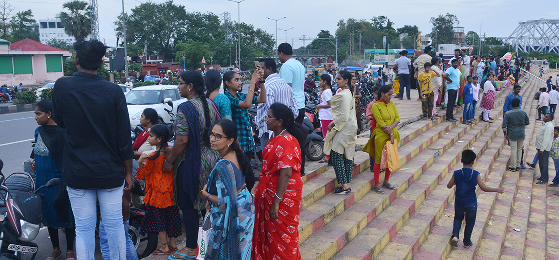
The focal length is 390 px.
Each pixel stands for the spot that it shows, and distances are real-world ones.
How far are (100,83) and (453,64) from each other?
9519 millimetres

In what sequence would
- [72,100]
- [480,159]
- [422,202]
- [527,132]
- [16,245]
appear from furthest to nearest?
[527,132], [480,159], [422,202], [16,245], [72,100]

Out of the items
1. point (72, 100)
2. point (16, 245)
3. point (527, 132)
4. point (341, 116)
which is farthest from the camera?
point (527, 132)

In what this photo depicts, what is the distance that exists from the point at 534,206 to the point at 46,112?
926 cm

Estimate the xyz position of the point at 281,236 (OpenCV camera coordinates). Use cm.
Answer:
(2, 85, 313)

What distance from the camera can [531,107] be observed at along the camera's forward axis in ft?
72.6

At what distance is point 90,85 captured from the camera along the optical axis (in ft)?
8.55

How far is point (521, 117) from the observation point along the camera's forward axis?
9.59 m

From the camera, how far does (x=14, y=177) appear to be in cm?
419

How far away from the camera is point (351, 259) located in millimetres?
3994

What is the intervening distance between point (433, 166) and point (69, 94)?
6.94 meters

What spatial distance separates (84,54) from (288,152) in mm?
1594

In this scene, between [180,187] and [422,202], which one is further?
[422,202]

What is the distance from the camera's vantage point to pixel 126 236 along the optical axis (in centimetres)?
328

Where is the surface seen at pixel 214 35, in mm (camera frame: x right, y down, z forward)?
(-11405, -16478, 68688)

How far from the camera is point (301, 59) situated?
5703 cm

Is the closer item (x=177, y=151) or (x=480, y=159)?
(x=177, y=151)

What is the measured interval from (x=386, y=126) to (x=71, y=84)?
382 cm

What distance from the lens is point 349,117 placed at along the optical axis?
504 cm

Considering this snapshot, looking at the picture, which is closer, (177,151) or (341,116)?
(177,151)

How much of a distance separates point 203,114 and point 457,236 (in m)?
3.84

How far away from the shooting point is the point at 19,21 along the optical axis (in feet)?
201

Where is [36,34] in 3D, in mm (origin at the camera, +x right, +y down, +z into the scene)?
(-43103, -16944, 69938)
